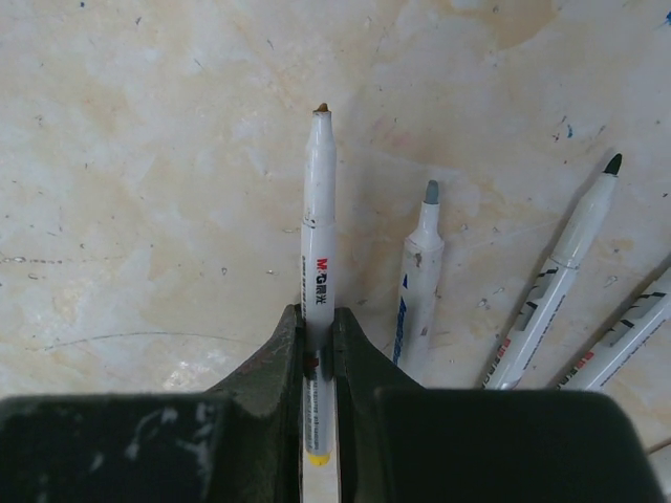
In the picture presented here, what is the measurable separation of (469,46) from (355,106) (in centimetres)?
3.5

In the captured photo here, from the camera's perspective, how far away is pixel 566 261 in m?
0.126

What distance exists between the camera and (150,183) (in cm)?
13.8

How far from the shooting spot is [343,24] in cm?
11.3

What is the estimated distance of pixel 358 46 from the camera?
0.377 feet

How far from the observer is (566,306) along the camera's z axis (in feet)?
0.462

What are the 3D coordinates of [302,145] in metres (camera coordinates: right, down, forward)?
(-0.010, -0.034, 0.128)

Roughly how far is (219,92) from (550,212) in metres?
0.109

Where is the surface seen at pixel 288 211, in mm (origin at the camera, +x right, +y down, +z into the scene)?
(-15, -15, 137)

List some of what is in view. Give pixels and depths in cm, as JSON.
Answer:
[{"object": "white uncapped pen", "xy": [319, 262], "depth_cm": 11.6}]

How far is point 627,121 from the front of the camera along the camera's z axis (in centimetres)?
11.6

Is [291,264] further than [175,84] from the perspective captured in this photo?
Yes

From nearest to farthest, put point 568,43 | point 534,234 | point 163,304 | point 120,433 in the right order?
point 120,433 → point 568,43 → point 534,234 → point 163,304

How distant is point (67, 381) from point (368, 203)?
0.510 feet

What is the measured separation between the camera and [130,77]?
0.408 ft

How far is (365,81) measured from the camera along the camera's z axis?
0.118 metres

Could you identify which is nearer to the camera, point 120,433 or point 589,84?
point 120,433

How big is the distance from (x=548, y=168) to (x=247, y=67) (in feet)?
0.310
